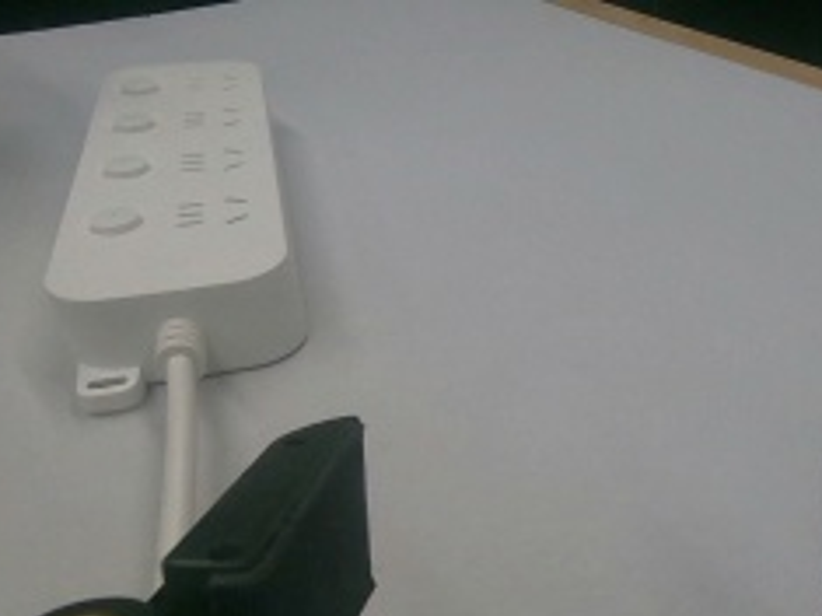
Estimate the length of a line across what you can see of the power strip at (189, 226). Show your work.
Actual span ≈ 6.7 cm
Opposite edges: (54, 252), (281, 209)
Apparent span = √((281 - 54)² + (252 - 209)²) = 231 px
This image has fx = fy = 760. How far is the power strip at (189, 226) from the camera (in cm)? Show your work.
Distance from the camera = focal length × actual span / apparent span = 760 × 6.7 / 231 = 22.0 cm
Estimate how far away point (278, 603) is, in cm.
6.8
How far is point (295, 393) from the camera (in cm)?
22.4
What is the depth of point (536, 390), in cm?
22.8
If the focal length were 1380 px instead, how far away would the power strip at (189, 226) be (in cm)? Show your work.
Distance from the camera = focal length × actual span / apparent span = 1380 × 6.7 / 231 = 40.0 cm
